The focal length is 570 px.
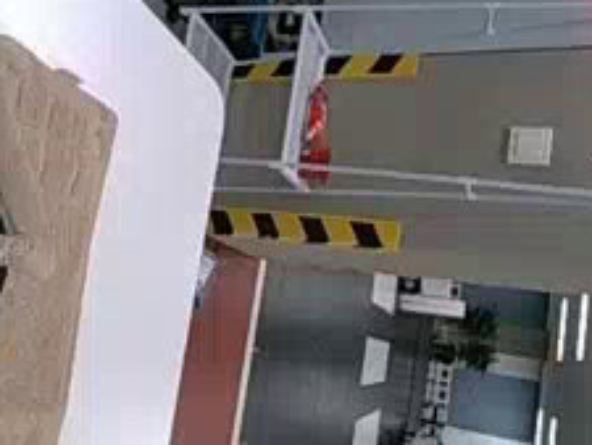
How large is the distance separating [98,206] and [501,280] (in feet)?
7.580

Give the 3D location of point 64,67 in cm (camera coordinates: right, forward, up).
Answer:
(-15.2, 35.9, 10.3)

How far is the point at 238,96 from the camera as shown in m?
2.324

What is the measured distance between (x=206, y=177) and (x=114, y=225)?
15.6cm

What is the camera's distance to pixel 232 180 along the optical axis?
2.217 m

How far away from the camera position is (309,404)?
4.390m

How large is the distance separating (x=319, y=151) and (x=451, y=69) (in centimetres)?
55.5

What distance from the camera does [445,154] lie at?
2.059 meters

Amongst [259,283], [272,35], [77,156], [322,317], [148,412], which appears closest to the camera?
[77,156]

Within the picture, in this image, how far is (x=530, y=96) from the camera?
2.033 metres

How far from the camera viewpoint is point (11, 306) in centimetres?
30.9

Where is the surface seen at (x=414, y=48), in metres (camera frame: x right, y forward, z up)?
(0.409, 2.183, 0.621)

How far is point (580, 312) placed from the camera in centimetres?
1036.4

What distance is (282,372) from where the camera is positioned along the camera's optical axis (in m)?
3.709

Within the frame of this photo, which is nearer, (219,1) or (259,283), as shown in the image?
(219,1)

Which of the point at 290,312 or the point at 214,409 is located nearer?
the point at 214,409

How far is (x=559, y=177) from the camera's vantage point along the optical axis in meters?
1.947

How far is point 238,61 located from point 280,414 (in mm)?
2365

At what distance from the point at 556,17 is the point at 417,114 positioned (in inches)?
19.84

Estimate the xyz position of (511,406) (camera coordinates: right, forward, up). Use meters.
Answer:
(4.839, 13.829, -4.239)

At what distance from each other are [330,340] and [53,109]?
471.4 centimetres

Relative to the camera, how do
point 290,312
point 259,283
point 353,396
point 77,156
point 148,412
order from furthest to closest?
point 353,396, point 290,312, point 259,283, point 148,412, point 77,156

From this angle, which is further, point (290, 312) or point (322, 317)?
point (322, 317)
